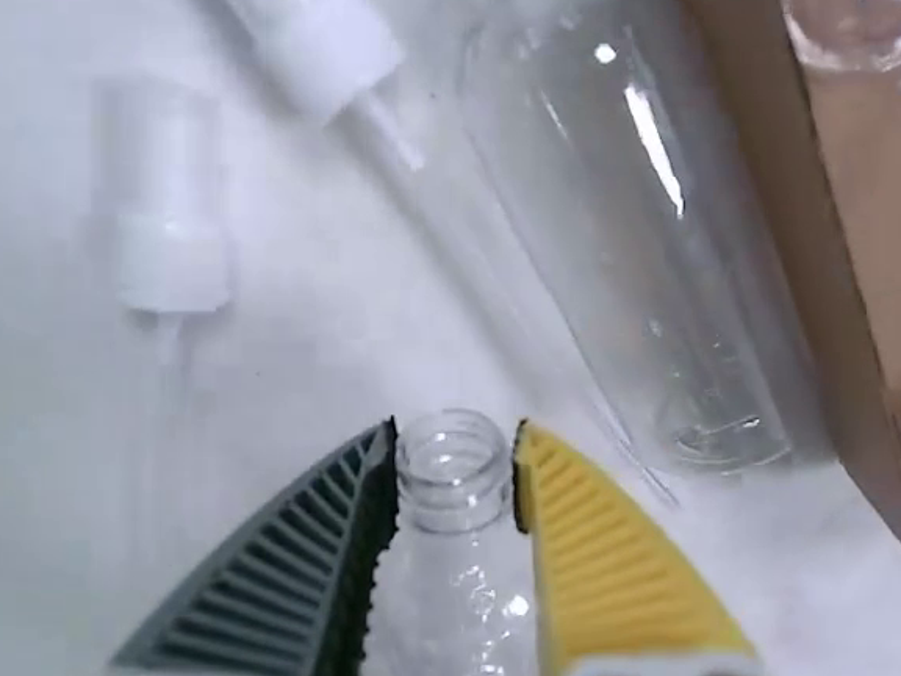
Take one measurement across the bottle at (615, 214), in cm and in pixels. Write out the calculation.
True size ≈ 4.9 cm
Edges: (527, 250), (743, 164)
Size in pixels = √((743 − 527)² + (250 − 164)²) = 232 px
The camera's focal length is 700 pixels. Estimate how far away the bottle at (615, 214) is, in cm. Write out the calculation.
Distance = focal length × true size ÷ size in pixels = 700 × 4.9 ÷ 232 = 14.8 cm
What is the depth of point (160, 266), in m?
0.152
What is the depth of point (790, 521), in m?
0.199
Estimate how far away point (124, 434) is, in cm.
17.4
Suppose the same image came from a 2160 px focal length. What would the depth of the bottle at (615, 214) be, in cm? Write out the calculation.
Distance = focal length × true size ÷ size in pixels = 2160 × 4.9 ÷ 232 = 45.6 cm
